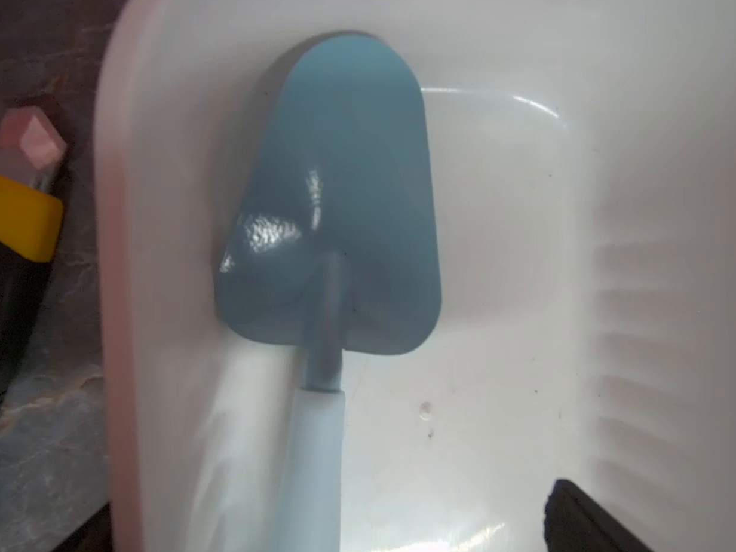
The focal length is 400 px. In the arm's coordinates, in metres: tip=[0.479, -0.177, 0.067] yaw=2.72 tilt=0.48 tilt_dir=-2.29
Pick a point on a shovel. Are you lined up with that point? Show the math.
Shovel: pixel (330, 264)
Where the gripper would land: (326, 425)
Gap right in the picture: about -0.001 m
Gap up in the picture: about 0.053 m
Picture right, in the arm's axes = (cos(yaw), sin(yaw)) = (cos(2.72), sin(2.72)) = (-0.912, 0.409)
Picture up, in the arm's axes = (-sin(yaw), cos(yaw)) = (-0.409, -0.912)
Move = gap right * picture right + gap up * picture up = -0.001 * (-0.912, 0.409) + 0.053 * (-0.409, -0.912) = (-0.021, -0.049) m
Goal = tip + move = (0.479, -0.177) + (-0.021, -0.049) = (0.458, -0.226) m
Length of the move = sqrt((-0.021)^2 + (-0.049)^2) = 0.053 m
Lined up (within 0.02 m)? 0.053 >= 0.02, so no
